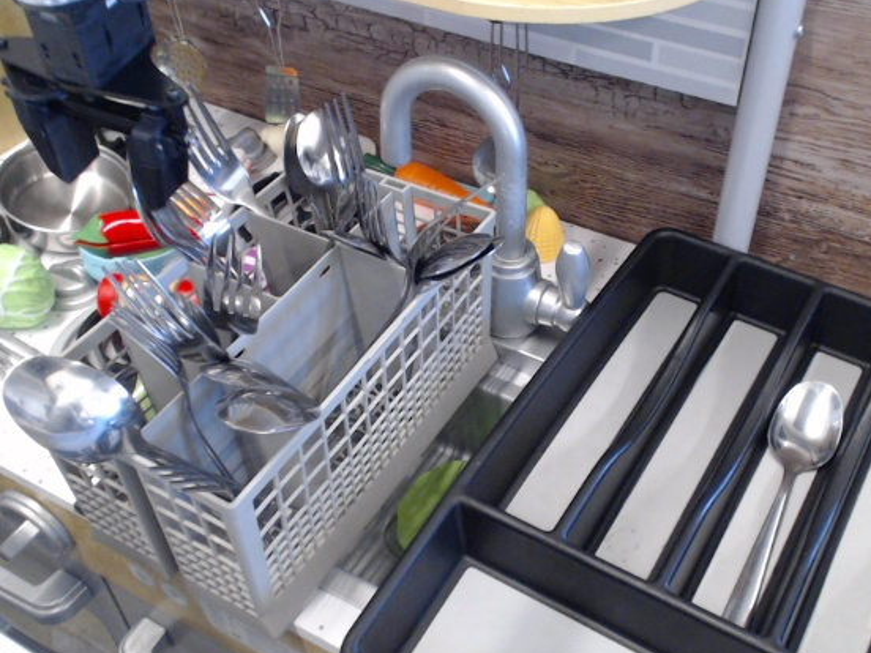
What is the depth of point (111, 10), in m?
0.417
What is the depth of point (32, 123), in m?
0.455
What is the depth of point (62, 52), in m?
0.416
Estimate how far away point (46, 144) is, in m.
0.463
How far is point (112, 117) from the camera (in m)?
0.444
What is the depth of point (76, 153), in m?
0.483
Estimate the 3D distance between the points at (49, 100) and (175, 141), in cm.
7.0
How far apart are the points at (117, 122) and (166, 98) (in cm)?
3.7
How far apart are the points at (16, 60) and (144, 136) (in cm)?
7.0
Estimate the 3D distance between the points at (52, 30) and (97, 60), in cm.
2.0
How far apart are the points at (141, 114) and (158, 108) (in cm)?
0.8
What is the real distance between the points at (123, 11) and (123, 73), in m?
0.026
